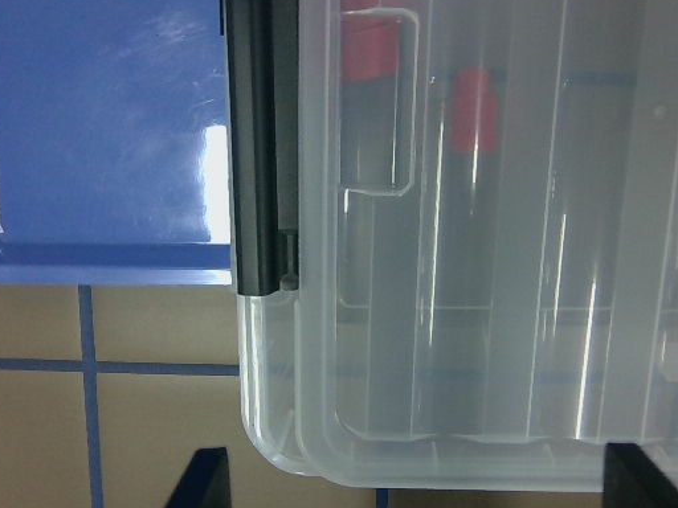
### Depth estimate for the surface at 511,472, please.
29.7 cm.

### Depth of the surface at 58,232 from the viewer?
47.7 cm.

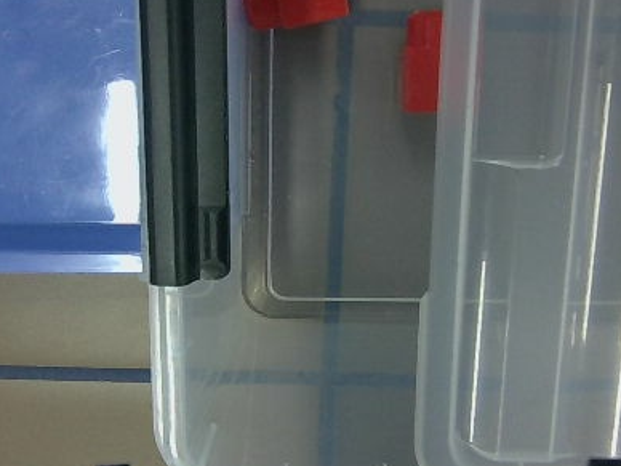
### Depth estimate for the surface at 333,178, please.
46.9 cm.

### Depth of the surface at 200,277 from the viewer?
30.4 cm.

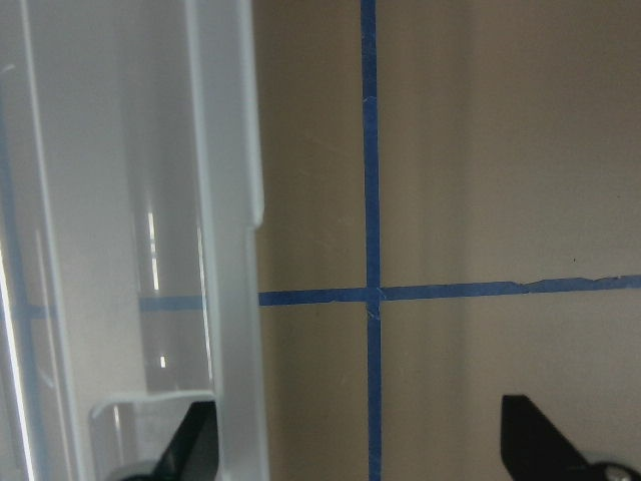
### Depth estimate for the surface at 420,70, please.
31.5 cm.

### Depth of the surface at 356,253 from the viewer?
33.1 cm.

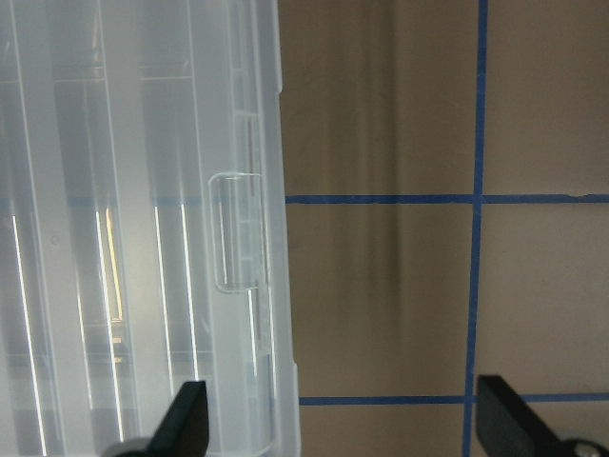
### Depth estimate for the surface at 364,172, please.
49.4 cm.

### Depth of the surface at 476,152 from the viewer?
49.2 cm.

